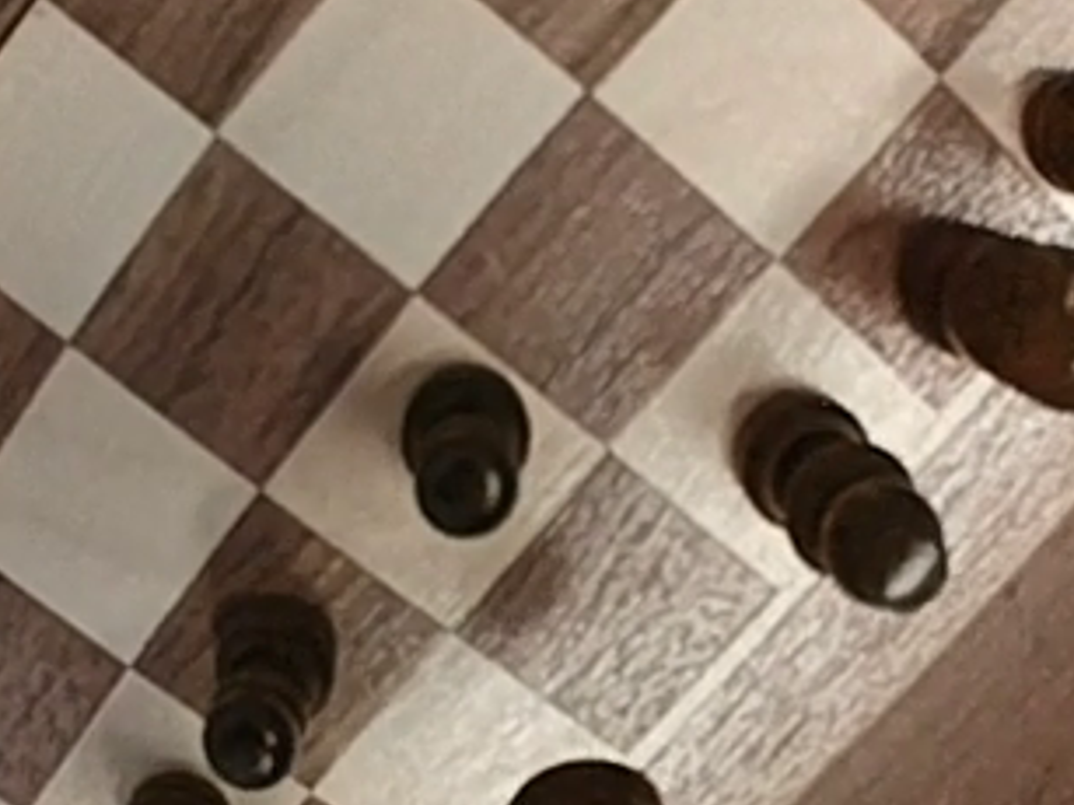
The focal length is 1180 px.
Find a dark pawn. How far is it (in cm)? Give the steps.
Location: (844, 498)
Edge pixels: (798, 548), (889, 457)
Apparent size = √((889 - 798)² + (548 - 457)²) = 129 px
True size ≈ 1.3 cm
Depth = focal length · true size / apparent size = 1180 · 1.3 / 129 = 11.9 cm
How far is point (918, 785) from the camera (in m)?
0.193
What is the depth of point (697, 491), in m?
0.146
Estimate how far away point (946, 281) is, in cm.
12.9
